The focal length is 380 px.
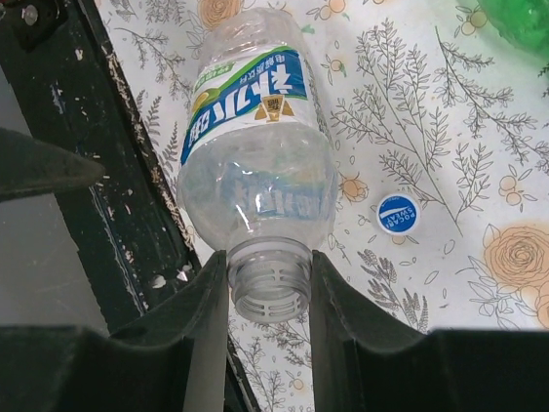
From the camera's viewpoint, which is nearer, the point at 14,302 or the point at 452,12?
the point at 452,12

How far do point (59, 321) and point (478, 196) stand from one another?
43.7cm

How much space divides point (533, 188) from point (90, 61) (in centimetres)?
39.5

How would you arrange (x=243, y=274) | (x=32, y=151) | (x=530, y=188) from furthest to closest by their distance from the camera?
1. (x=530, y=188)
2. (x=32, y=151)
3. (x=243, y=274)

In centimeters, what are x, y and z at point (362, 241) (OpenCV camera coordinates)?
(6.5, 2.6, 28.2)

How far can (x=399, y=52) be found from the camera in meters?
0.260

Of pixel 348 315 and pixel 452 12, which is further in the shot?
pixel 452 12

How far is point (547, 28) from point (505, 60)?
0.134ft

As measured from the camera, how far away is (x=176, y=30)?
1.083 ft

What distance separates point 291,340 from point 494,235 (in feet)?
0.563

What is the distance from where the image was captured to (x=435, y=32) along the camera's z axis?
25.0cm

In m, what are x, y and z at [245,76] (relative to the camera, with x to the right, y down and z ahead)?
(-0.013, -0.058, 0.172)

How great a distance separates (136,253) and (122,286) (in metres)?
0.039

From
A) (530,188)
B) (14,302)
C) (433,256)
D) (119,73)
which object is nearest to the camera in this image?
(530,188)

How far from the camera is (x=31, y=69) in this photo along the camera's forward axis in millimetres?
410

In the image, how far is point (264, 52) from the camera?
18.5 cm

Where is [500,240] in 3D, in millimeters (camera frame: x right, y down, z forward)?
(147, 22, 245)

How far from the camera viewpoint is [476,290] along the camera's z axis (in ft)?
0.832

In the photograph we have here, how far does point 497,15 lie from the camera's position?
0.725 feet

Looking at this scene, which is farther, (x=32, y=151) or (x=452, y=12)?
(x=452, y=12)

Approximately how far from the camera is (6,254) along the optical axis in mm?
457

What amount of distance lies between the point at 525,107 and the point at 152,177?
300 mm

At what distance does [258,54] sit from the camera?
0.603 feet
